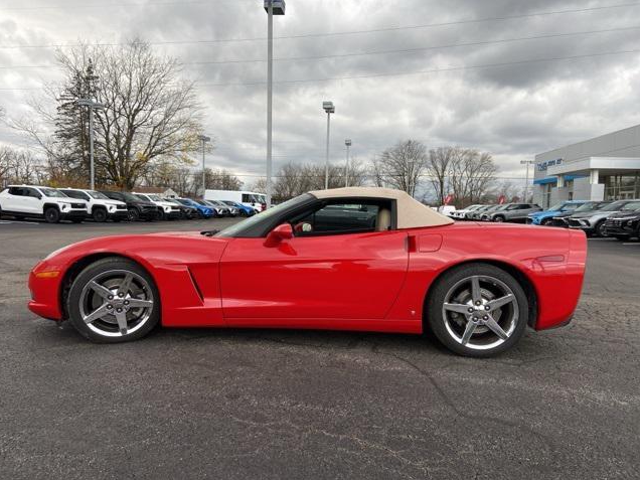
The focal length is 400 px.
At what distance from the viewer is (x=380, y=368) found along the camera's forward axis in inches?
113

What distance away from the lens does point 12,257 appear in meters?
8.23

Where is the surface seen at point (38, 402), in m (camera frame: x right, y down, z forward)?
(-1.65, 0.95, 2.35)

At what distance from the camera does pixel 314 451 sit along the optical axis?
6.37 feet

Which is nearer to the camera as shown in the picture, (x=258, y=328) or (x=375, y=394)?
(x=375, y=394)

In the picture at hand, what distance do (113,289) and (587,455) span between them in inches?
130

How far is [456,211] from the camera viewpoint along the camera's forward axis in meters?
42.9

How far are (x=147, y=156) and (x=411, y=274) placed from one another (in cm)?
3677

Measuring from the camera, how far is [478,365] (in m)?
2.95

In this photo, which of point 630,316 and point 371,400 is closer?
point 371,400

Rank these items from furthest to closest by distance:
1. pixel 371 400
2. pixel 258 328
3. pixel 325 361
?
pixel 258 328
pixel 325 361
pixel 371 400

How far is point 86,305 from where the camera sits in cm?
323

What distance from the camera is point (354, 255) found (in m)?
3.08

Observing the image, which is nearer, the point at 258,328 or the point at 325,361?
the point at 325,361

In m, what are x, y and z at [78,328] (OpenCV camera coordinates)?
(-1.93, 0.71, 3.21)

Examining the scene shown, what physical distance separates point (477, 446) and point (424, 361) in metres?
1.00

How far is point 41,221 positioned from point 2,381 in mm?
21590

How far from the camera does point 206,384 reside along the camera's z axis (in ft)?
8.53

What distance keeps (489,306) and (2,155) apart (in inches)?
2734

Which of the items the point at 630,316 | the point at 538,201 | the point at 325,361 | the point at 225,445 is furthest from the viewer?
the point at 538,201

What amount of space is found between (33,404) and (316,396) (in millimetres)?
1646

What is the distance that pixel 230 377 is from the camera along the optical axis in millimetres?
2699

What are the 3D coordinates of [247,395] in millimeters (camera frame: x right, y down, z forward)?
(-448, 959, 2466)
